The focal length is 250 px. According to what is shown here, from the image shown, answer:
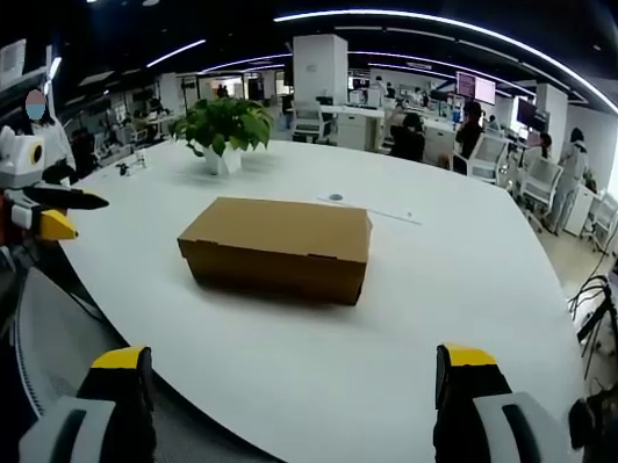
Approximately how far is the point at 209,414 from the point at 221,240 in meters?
0.25

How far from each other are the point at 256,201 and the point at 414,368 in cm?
39.7

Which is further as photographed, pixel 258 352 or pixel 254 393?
pixel 258 352

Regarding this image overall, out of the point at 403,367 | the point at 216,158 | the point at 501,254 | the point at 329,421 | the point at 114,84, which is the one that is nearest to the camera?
the point at 329,421

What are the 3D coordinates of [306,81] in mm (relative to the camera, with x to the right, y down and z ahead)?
(-9, -3531, 4997)

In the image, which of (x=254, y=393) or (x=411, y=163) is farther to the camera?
(x=411, y=163)

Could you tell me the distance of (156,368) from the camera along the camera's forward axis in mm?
251

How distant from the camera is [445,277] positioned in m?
0.42

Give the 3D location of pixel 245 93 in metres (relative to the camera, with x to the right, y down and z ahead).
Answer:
(-1.646, -3.791, 5.752)

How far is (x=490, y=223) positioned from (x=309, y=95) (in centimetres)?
555.5

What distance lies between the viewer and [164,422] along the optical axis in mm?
187

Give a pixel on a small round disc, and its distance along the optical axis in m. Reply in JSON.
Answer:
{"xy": [336, 197], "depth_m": 0.693}

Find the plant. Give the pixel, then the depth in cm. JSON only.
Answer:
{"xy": [224, 129], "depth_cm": 74.3}

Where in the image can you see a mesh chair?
(94, 340)

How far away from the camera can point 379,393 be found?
0.24 meters

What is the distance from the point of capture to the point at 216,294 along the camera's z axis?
38.1 cm

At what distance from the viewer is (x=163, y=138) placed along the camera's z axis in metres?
4.94

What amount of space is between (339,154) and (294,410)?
1.04 m

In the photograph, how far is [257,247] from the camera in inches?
13.46

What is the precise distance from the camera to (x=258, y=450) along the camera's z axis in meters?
0.18
